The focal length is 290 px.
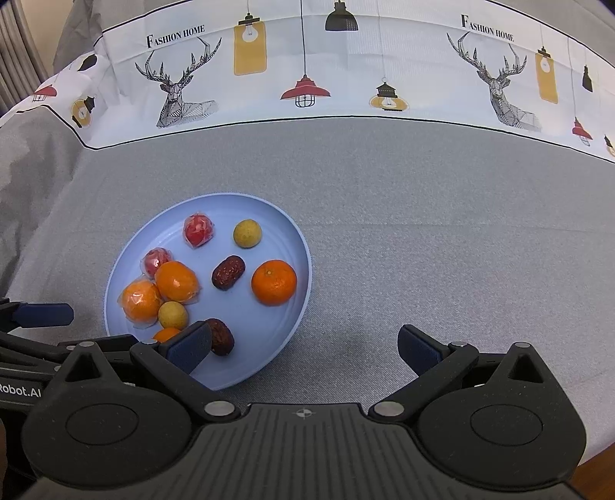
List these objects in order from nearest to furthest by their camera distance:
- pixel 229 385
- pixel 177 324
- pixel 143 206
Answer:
pixel 229 385, pixel 177 324, pixel 143 206

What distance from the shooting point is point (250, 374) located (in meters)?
0.185

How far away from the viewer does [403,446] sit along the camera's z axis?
1.75 inches

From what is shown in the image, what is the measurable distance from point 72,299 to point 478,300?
1.394ft

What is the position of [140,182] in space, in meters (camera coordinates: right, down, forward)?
(-0.233, -0.107, 0.353)

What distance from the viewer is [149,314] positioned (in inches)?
8.56

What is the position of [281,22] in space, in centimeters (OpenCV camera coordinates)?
(-4.1, -41.7, 38.4)

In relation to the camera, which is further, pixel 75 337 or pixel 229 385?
pixel 75 337

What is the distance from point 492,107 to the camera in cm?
38.8

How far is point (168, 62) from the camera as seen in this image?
1.406 ft

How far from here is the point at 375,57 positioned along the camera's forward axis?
398 millimetres

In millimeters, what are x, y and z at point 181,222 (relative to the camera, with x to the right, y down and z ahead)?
(-132, -37, 287)

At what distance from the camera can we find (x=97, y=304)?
0.247 meters

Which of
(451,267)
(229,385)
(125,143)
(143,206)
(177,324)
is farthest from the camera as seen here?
(125,143)

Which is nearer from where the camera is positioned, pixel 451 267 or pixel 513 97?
pixel 451 267

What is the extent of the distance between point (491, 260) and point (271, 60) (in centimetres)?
46.1

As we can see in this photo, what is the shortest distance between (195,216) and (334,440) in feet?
0.836

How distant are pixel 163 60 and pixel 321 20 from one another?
31.8cm

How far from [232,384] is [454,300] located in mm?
193

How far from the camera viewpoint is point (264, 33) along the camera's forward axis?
15.63 inches

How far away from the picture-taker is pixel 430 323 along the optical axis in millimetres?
217

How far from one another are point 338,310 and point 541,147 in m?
0.475
